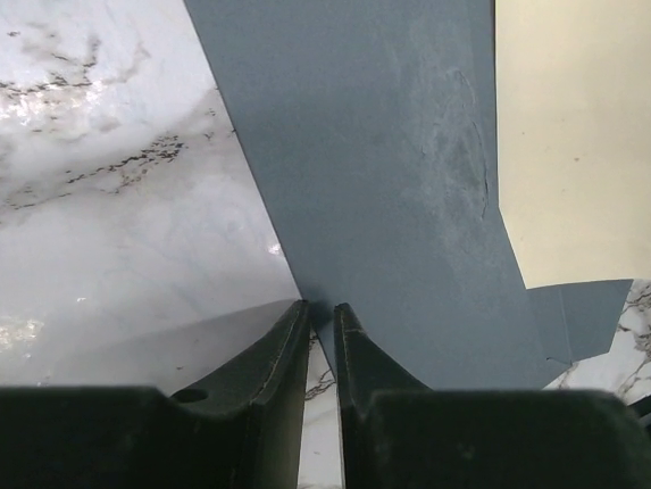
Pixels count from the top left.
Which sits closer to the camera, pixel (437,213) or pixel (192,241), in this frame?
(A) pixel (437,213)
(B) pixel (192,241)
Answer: B
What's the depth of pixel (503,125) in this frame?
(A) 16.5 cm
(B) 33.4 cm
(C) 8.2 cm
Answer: A
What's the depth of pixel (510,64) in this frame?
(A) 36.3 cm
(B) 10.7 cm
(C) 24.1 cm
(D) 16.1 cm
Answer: D
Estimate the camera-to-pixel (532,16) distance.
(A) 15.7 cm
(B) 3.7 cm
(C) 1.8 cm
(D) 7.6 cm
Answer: A
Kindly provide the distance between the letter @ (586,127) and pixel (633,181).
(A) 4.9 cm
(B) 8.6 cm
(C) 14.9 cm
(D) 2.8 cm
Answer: D
